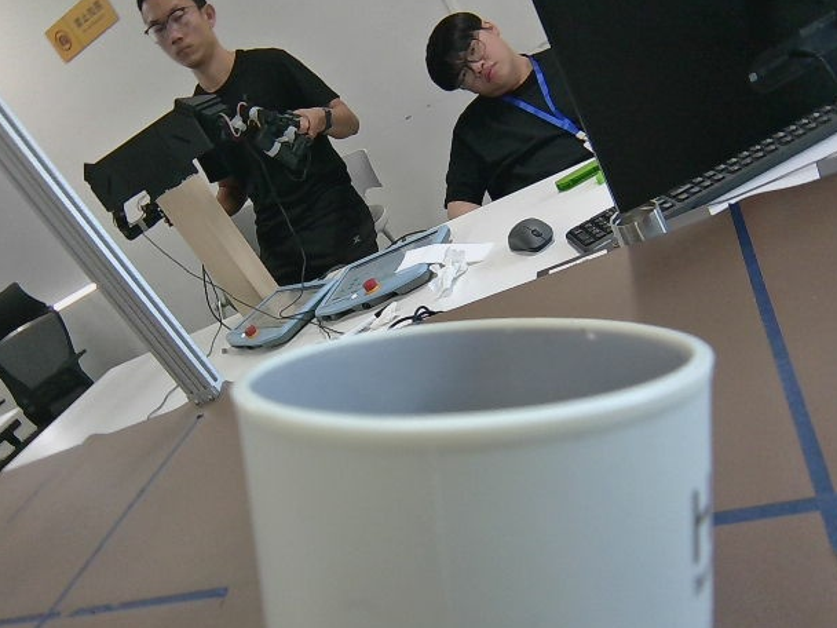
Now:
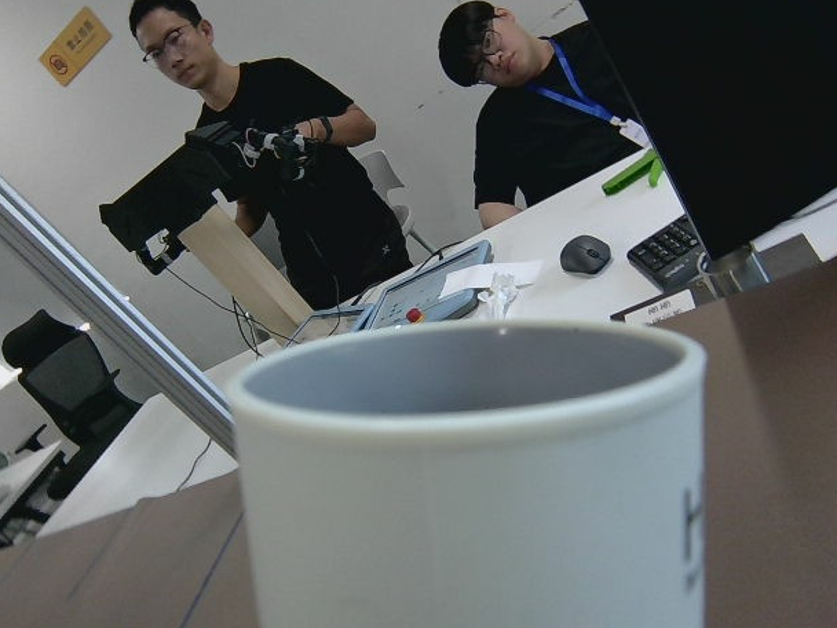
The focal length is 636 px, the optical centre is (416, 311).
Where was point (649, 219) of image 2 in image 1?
[590, 208]
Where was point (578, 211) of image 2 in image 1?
[533, 204]
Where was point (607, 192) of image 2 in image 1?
[560, 188]
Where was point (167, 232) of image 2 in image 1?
[146, 195]
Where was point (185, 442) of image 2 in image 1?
[139, 404]
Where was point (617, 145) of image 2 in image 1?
[578, 155]
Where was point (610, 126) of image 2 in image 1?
[575, 138]
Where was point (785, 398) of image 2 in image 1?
[658, 313]
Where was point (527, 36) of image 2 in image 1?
[509, 50]
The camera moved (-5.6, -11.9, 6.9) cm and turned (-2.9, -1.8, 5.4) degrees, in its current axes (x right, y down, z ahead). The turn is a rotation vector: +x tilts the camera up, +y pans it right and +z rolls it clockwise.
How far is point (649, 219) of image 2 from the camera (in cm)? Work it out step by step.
Same point in image 1: (590, 208)
Lens distortion: small
Without the rotation = (590, 208) rotated by (2.9, 1.8, -5.4) degrees = (601, 156)
Shift in y = 156 - 219 = -63 px
Pixels from centre = 156 - 311 = -155 px
Depth = (focal length * move down - pixels from centre * move ahead) / shift = (636 * (-11.9) - (-155) * 6.9) / (-63) = (-7568.4 - (-1069.5)) / (-63) = -6498.9 / (-63) = 103.2 cm
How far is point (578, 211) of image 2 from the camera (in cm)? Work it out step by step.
Same point in image 1: (533, 204)
Lens distortion: small
Without the rotation = (533, 204) rotated by (2.9, 1.8, -5.4) degrees = (543, 158)
Shift in y = 158 - 211 = -53 px
Pixels from centre = 158 - 311 = -153 px
Depth = (focal length * move down - pixels from centre * move ahead) / shift = (636 * (-11.9) - (-153) * 6.9) / (-53) = (-7568.4 - (-1055.7)) / (-53) = -6512.7 / (-53) = 122.9 cm
